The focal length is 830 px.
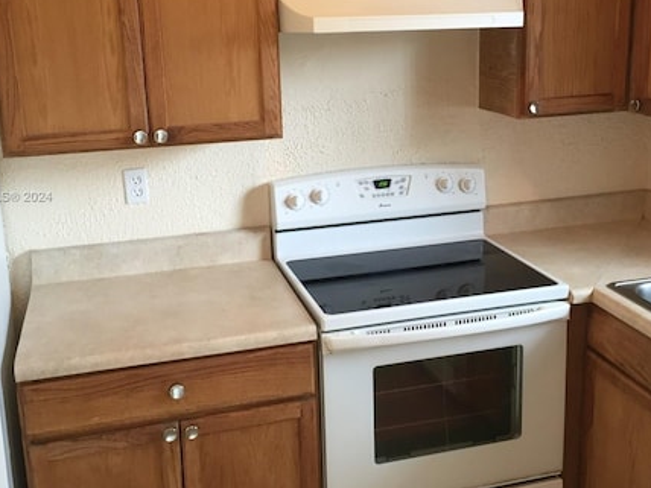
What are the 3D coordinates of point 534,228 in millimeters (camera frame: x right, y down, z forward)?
(733, -54, 2900)

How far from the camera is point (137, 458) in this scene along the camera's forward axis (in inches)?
84.0

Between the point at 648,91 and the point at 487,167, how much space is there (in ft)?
1.93

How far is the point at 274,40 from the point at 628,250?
1321mm

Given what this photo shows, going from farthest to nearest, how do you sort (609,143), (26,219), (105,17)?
(609,143) → (26,219) → (105,17)

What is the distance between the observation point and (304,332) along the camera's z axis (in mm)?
2141

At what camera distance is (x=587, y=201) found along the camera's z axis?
9.62 feet

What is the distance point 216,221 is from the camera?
2.61 metres

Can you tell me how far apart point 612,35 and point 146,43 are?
4.47ft

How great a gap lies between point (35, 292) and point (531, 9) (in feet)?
5.39

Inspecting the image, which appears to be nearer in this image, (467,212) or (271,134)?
(271,134)

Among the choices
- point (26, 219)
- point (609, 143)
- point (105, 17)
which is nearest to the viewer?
point (105, 17)

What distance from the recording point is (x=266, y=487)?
7.39 ft

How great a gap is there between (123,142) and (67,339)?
523 mm

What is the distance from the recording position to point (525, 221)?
2.89 metres

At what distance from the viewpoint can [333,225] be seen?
2649mm

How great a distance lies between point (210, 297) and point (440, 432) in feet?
2.46

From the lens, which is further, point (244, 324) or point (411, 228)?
point (411, 228)

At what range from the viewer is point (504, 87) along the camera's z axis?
253cm

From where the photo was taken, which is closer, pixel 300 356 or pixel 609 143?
pixel 300 356

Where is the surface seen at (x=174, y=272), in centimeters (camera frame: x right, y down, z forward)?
(-46, 9, 257)

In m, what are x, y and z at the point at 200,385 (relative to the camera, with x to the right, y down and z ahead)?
(-0.31, 0.35, 2.12)

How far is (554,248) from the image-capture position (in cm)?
269
